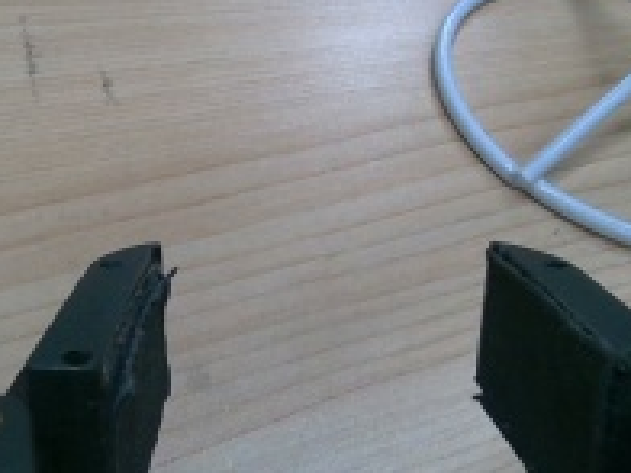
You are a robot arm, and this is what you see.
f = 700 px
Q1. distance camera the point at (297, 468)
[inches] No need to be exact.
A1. Depth: 6 in.

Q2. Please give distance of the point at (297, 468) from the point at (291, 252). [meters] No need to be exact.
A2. Around 0.06 m, point to point.

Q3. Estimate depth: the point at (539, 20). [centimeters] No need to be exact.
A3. Around 27 cm.

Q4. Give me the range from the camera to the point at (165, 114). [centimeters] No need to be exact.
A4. 21 cm.

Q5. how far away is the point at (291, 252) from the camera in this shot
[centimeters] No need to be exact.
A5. Roughly 18 cm.

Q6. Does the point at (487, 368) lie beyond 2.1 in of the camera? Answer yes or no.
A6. Yes.

